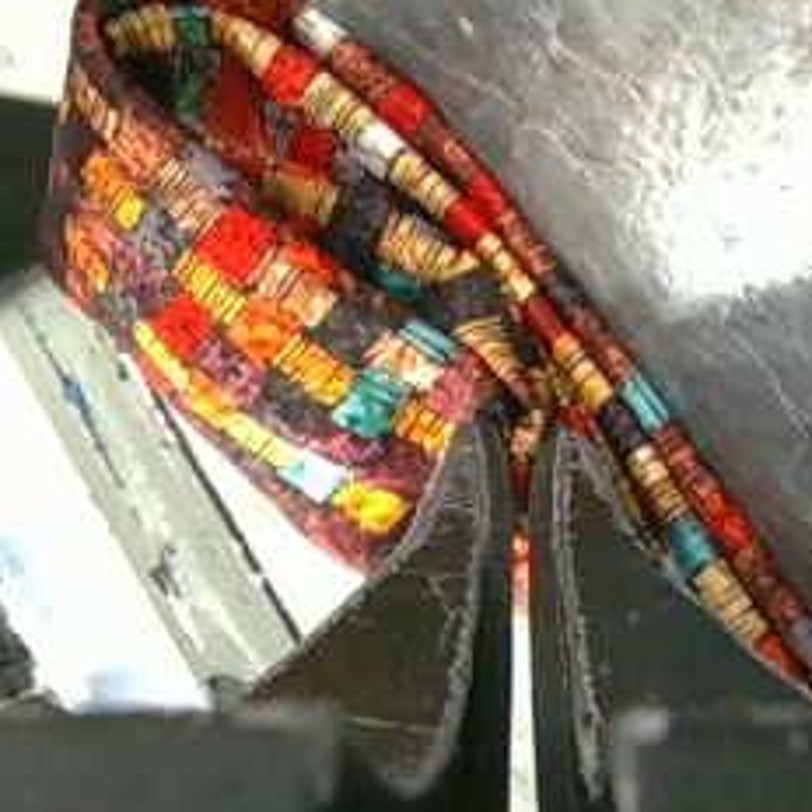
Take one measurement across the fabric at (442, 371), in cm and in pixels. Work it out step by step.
Physical size ~ 4.3 cm
Edges: (284, 513), (558, 268)
Size in pixels = sqrt((558 - 284)**2 + (513 - 268)**2) = 368 px
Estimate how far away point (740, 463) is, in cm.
13.7
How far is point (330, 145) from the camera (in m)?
0.155
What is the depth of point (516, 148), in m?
0.147
